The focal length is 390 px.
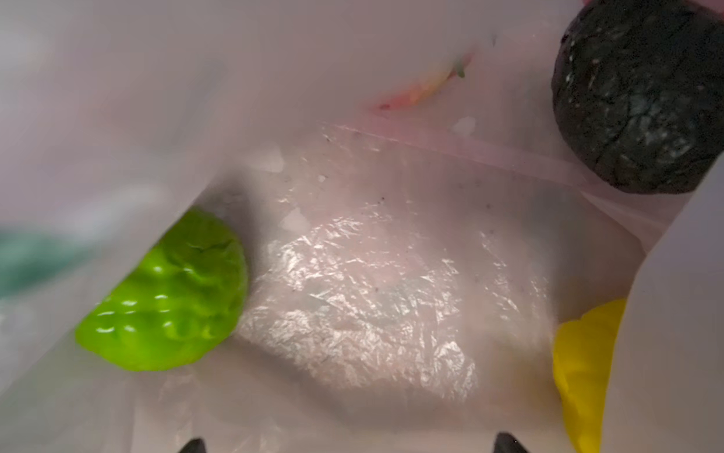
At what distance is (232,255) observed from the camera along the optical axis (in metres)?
0.18

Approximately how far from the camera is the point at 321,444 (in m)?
0.21

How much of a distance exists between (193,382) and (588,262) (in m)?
0.21

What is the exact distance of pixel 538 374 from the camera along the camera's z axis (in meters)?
0.20

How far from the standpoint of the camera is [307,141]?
204 millimetres

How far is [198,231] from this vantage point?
0.566ft

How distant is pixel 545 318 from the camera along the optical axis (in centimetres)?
19.4

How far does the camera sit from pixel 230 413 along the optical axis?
21.3 centimetres

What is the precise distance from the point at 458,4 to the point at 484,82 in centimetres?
3.8

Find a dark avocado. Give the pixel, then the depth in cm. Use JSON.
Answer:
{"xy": [659, 84], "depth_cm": 13.7}

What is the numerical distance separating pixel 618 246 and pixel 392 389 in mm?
125

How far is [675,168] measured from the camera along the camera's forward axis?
142 mm

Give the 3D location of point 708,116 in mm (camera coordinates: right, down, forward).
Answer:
(112, -33, 135)

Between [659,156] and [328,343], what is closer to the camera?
[659,156]

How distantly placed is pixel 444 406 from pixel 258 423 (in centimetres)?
9.9

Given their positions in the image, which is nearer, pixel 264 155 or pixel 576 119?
pixel 576 119

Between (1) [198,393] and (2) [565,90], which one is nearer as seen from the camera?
(2) [565,90]

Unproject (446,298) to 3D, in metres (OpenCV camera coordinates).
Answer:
(0.041, 0.034, 0.199)
